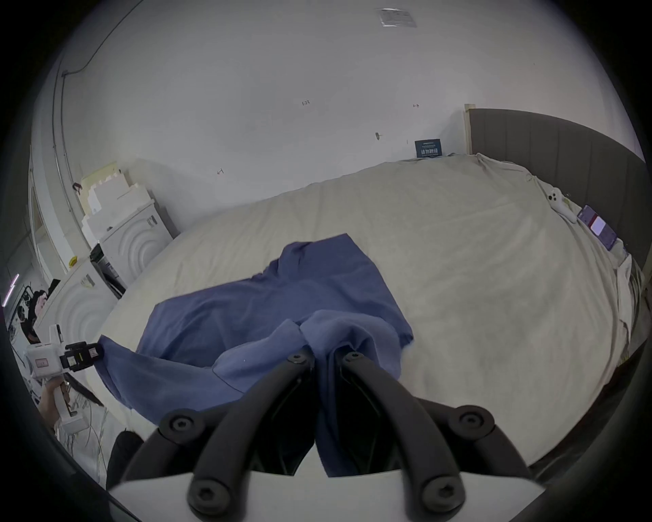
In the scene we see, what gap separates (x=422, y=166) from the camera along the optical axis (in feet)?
2.531

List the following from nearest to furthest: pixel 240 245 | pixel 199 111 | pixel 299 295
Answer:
pixel 299 295
pixel 240 245
pixel 199 111

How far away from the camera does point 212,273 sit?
1.645 feet

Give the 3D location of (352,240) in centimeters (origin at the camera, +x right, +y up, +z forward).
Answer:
(5.8, 4.6, 42.2)

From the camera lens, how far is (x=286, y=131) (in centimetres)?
91.4

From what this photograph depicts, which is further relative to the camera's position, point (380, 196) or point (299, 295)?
point (380, 196)

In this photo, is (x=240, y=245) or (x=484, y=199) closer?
(x=484, y=199)

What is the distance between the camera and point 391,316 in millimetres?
252

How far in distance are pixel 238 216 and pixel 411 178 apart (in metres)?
0.821

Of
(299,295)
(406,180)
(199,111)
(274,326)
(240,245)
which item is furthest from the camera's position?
(199,111)

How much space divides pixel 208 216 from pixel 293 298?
3.996 ft

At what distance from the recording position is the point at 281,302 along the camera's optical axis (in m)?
0.335

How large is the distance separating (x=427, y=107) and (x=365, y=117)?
391mm

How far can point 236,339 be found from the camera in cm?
29.0

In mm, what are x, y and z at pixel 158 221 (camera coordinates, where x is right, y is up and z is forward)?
(-1236, 292, 1051)

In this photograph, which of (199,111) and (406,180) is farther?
(199,111)

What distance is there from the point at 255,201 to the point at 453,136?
1341mm

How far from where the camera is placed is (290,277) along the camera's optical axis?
370 millimetres

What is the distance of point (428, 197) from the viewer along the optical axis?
0.513m

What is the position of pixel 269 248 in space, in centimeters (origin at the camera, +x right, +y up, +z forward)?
(-15.7, 3.4, 51.7)

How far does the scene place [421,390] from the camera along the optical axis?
17.3 centimetres

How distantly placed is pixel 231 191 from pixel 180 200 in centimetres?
47.0

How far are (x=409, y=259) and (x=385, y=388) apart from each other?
0.317 metres
